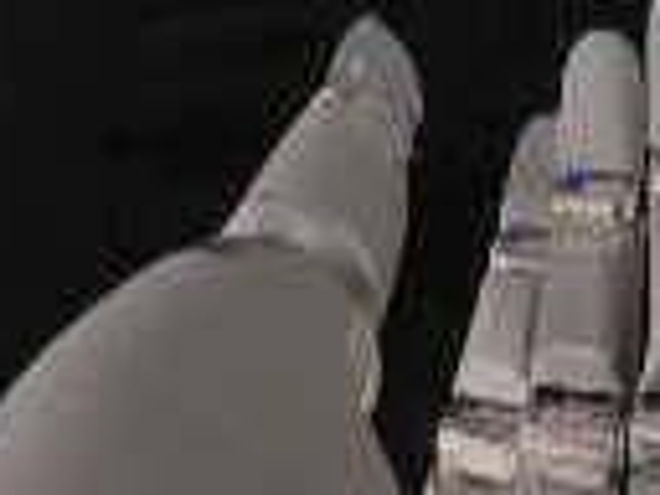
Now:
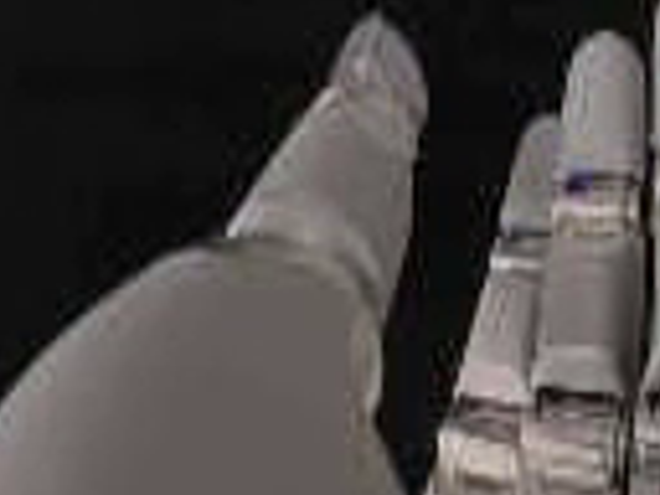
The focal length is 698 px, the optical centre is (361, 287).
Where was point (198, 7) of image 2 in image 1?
[230, 68]
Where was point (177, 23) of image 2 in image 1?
[210, 84]
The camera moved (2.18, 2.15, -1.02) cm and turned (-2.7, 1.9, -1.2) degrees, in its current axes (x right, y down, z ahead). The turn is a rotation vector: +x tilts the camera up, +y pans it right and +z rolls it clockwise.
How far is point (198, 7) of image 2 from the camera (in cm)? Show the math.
In image 1: (230, 68)
Lens distortion: too large to triangulate
Estimated depth ~ 95.3 cm
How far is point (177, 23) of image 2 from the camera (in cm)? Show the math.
In image 1: (210, 84)
Lens distortion: too large to triangulate
Estimated depth ~ 95.4 cm
